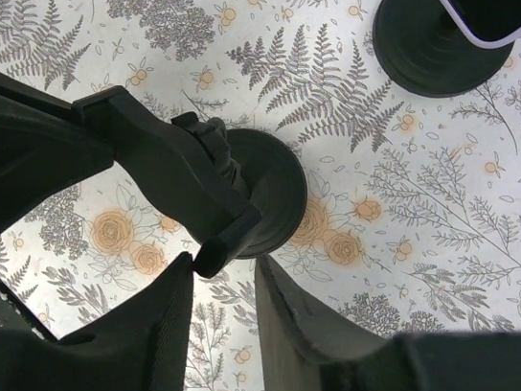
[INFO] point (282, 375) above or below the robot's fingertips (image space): below
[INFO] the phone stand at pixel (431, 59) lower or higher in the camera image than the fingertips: higher
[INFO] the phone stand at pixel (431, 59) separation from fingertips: 28.7 centimeters
